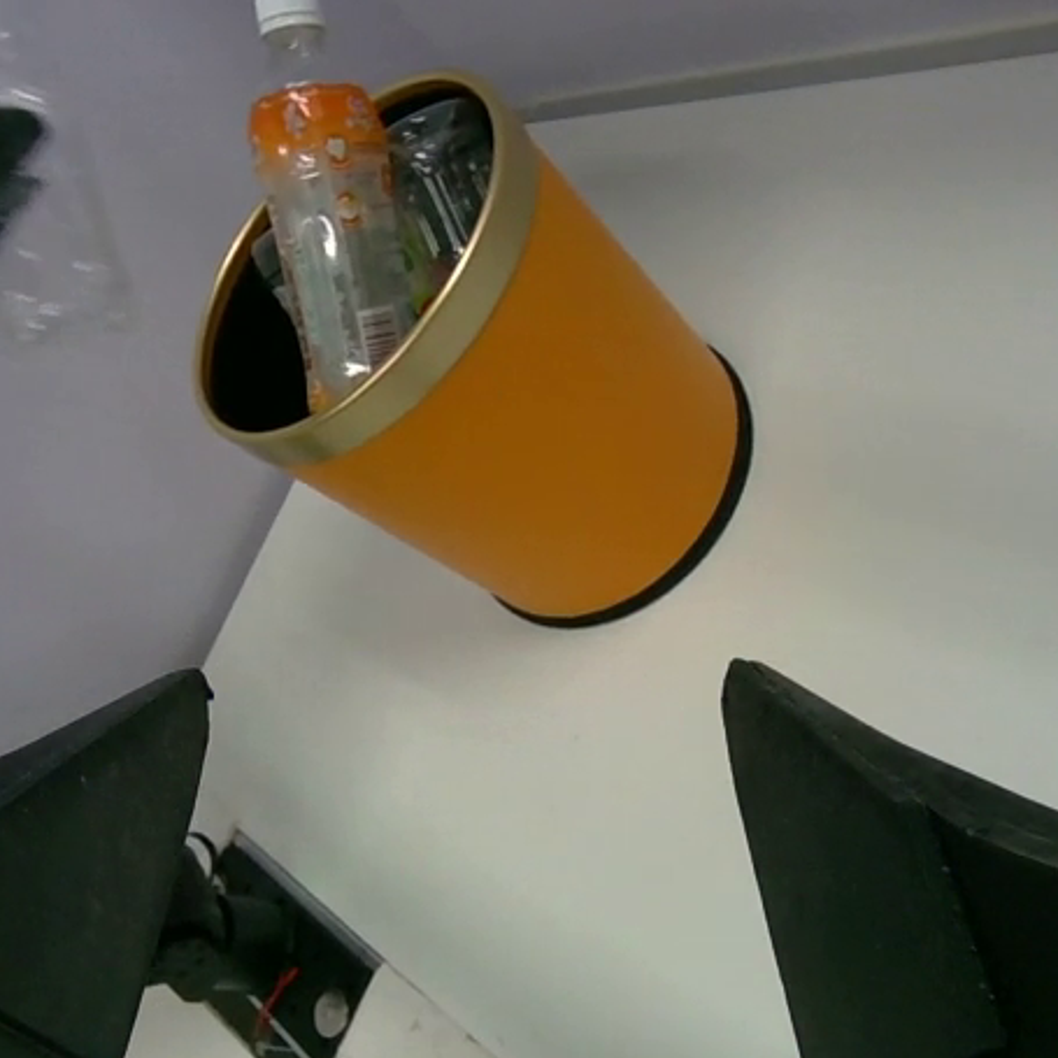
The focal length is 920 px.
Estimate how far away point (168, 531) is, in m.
0.847
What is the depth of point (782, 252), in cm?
63.5
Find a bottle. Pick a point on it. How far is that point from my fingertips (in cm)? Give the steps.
Where the fingertips would meet: pixel (465, 684), depth ~ 14.9 cm
Bottle: pixel (319, 140), depth ~ 42.3 cm
Ahead = object depth - fingertip depth = 42.3 - 14.9 = 27.4 cm
Right of the fingertips ~ -7.7 cm
Down from the fingertips ~ -21.6 cm
Straight-line distance = sqrt(ahead**2 + right**2 + down**2) = sqrt(27.4**2 + (-7.7)**2 + (-21.6)**2) = 35.7 cm
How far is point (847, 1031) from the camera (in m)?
0.098
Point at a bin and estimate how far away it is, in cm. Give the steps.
Pixel: (552, 435)
Opposite edges: (349, 508), (622, 251)
Apparent size = sqrt((622 - 349)**2 + (508 - 251)**2) = 375 px
Physical size ~ 19.7 cm
Distance = focal length * physical size / apparent size = 920 * 19.7 / 375 = 48.3 cm
